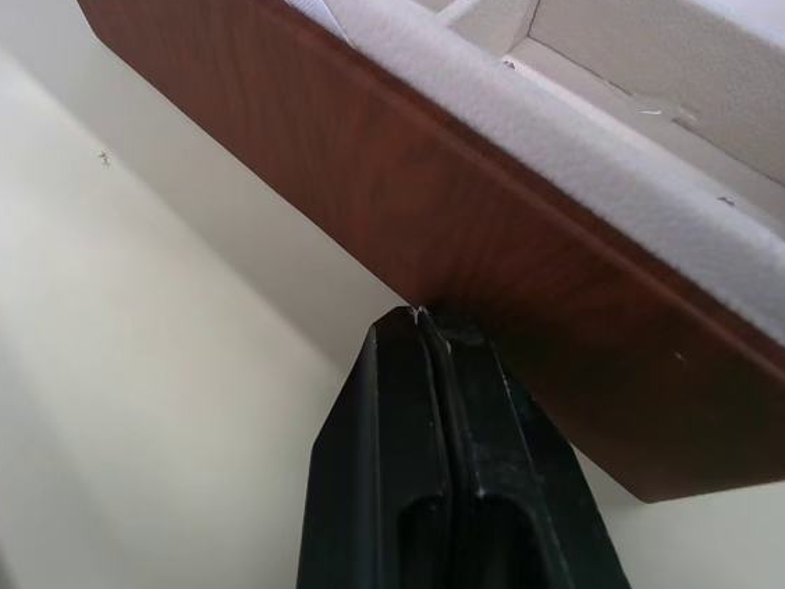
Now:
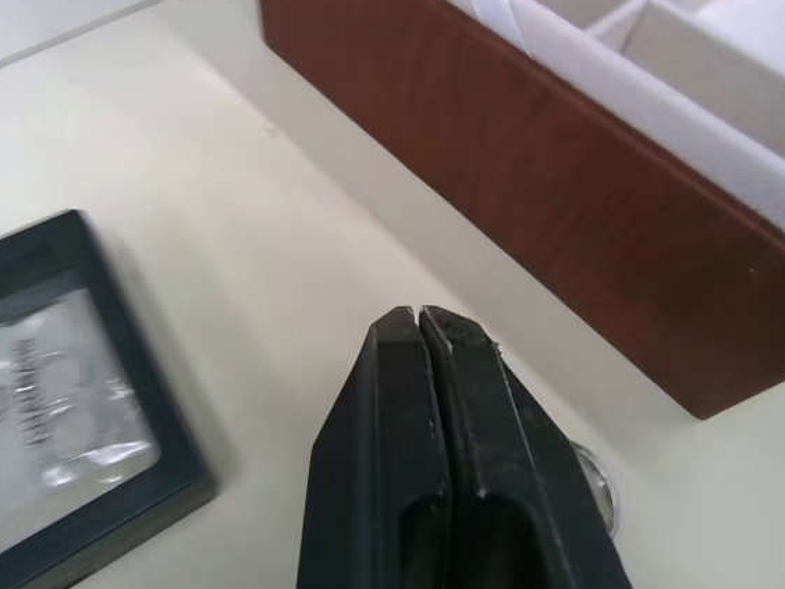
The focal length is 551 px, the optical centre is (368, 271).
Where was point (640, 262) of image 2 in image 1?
[537, 322]
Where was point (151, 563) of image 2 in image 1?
out of view
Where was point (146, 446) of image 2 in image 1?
out of view
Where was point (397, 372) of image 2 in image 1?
on the gripper
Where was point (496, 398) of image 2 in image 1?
on the gripper
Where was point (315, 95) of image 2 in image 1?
[160, 96]
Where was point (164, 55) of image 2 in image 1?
out of view
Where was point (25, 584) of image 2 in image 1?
out of view
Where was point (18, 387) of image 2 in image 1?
out of view
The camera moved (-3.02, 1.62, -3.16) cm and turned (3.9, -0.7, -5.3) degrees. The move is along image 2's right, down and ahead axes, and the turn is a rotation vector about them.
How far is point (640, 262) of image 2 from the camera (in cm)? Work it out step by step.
Same point in image 1: (537, 322)
Lens distortion: small
Corrected for the turn = (537, 322) rotated by (-3.9, 0.7, 5.3) degrees = (539, 376)
Disparity in y = 376 - 262 = 114 px
Pixels from centre = 376 - 271 = 105 px
Depth = (focal length · move down - pixels from centre · move ahead) / disparity = (551 · 1.62 - 105 · (-3.16)) / 114 = (892.62 - (-331.8)) / 114 = 1224.42 / 114 = 10.7 cm
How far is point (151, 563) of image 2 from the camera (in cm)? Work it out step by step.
Same point in image 1: out of view, so can't triangulate
Estimated depth ≈ 10.2 cm
